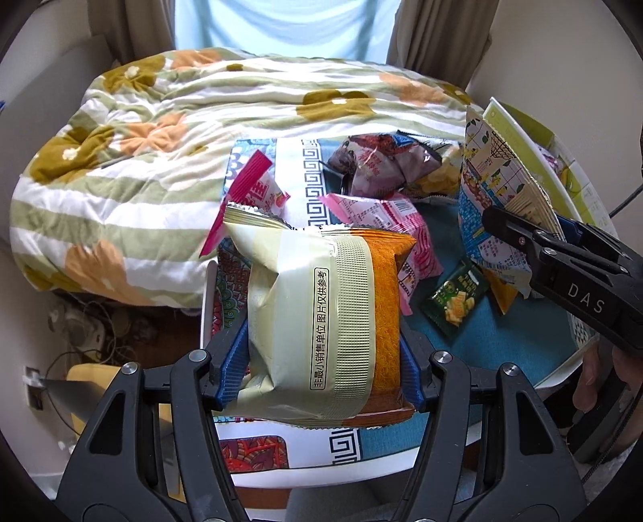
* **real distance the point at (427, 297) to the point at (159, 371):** 24.9 cm.
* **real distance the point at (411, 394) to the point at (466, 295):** 22.1 cm.
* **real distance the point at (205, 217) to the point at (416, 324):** 46.5 cm.
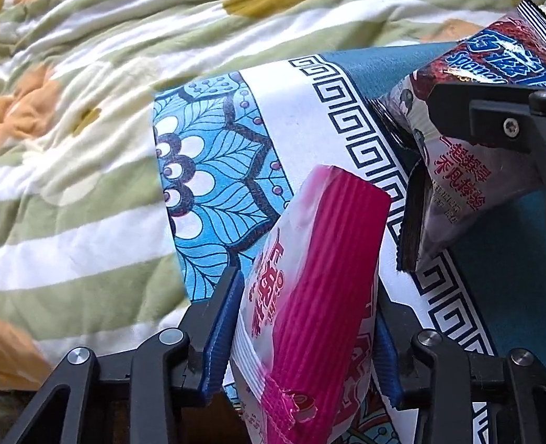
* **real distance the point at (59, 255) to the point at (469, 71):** 46.7 cm.
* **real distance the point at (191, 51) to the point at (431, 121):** 46.8 cm.
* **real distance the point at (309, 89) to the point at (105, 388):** 18.9 cm.
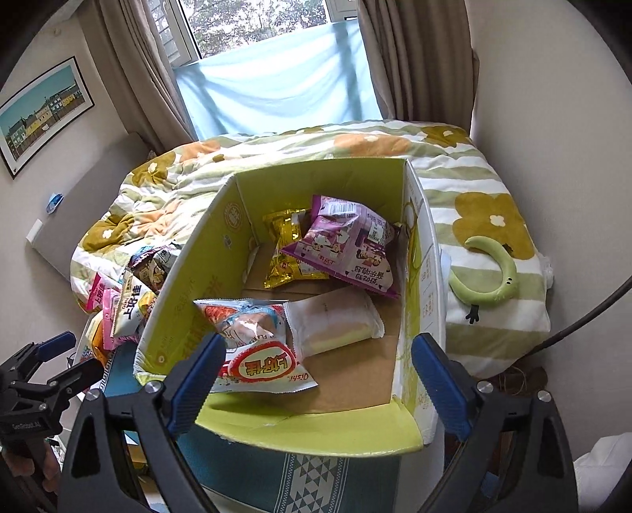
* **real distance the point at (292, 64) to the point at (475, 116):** 103.9 cm.
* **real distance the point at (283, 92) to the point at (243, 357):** 149.3 cm.
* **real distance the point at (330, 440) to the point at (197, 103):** 180.8 cm.
